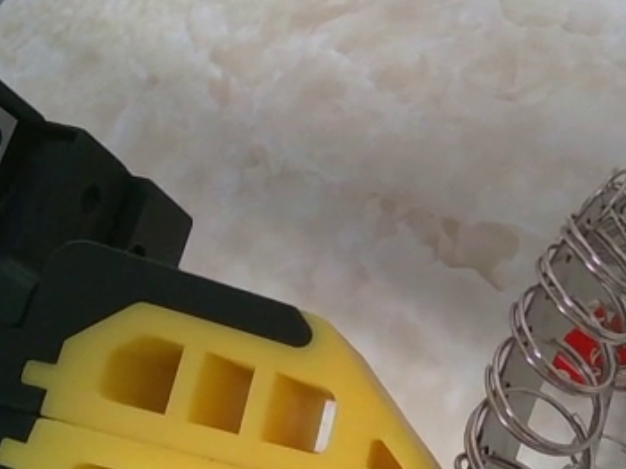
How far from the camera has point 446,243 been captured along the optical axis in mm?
310

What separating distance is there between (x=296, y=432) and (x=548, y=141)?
0.767 ft

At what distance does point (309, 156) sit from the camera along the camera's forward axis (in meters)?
0.378

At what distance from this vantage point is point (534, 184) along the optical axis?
30.0cm

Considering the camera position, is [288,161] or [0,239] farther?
[288,161]

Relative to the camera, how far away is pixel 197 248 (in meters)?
0.392

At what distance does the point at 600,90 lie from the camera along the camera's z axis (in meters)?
0.303

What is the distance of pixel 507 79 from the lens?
1.089 feet

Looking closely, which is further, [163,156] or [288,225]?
[163,156]

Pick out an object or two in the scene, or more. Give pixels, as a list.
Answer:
- grey wire-looped metal keyring (548, 393)

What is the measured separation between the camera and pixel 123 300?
0.108 m

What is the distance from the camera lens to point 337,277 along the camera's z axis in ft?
1.096

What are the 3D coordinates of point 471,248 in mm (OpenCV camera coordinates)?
(70, 6, 303)

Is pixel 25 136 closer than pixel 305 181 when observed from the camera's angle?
Yes

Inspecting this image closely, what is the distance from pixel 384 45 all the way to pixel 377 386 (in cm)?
30.3

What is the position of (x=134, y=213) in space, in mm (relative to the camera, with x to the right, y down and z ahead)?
(-38, -4, 157)

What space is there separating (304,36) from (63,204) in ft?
0.998

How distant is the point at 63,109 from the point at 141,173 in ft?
0.379
